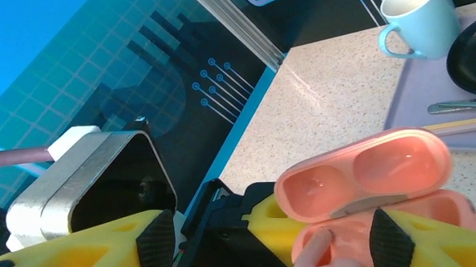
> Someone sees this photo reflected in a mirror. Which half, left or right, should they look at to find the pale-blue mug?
Left.
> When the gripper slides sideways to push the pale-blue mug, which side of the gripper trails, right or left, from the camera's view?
Left.
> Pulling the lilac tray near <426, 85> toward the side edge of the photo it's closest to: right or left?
Right.
